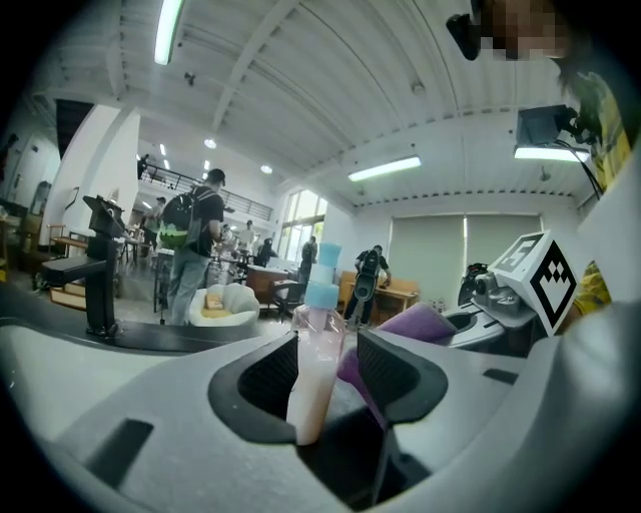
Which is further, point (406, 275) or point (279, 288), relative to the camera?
point (406, 275)

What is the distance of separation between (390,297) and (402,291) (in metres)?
0.49

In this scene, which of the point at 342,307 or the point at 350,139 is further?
the point at 342,307

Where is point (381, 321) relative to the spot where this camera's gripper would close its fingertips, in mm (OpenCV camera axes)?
(1136, 1308, 2856)

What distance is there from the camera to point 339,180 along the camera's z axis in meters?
3.21

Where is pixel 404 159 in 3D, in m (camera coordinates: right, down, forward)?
(1.066, -1.343, 1.755)

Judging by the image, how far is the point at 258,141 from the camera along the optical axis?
2.19m

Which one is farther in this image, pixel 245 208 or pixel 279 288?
pixel 245 208

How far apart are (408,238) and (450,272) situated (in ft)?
4.02

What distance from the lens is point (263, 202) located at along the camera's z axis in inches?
232.86

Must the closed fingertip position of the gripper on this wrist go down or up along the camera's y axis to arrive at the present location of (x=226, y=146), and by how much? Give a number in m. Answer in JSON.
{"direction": "up", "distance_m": 1.937}

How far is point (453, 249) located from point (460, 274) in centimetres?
53.1

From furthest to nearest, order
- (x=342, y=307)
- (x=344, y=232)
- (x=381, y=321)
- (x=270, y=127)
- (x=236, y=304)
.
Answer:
(x=344, y=232) → (x=342, y=307) → (x=381, y=321) → (x=270, y=127) → (x=236, y=304)

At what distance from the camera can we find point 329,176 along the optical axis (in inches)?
121.72

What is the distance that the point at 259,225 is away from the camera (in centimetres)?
603.6

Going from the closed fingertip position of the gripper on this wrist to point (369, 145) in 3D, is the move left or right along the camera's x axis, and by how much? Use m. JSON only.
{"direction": "right", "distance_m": 0.640}

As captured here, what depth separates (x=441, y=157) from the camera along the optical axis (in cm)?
179.2

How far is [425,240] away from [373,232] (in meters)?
1.35

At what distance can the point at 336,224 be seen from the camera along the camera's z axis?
4.85m

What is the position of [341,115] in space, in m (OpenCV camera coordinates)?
(0.186, -1.866, 1.570)

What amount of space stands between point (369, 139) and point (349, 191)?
1725mm

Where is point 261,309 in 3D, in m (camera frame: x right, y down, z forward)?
(-1.075, 0.868, 2.326)

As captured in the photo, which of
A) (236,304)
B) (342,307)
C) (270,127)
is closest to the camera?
(236,304)

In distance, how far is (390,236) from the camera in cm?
366.3

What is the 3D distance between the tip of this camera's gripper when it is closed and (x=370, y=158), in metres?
2.90

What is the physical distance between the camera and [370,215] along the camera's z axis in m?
4.08

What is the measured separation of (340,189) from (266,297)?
9.725ft
